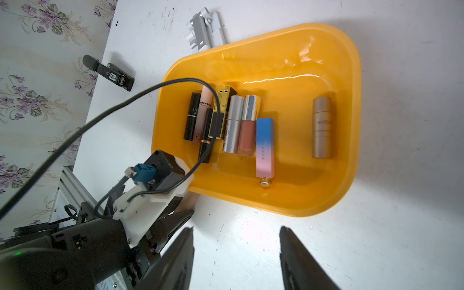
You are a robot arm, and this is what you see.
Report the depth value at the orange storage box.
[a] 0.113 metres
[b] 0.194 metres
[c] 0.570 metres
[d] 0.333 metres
b

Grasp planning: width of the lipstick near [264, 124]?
0.021 metres

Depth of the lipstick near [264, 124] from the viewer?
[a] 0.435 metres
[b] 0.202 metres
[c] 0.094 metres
b

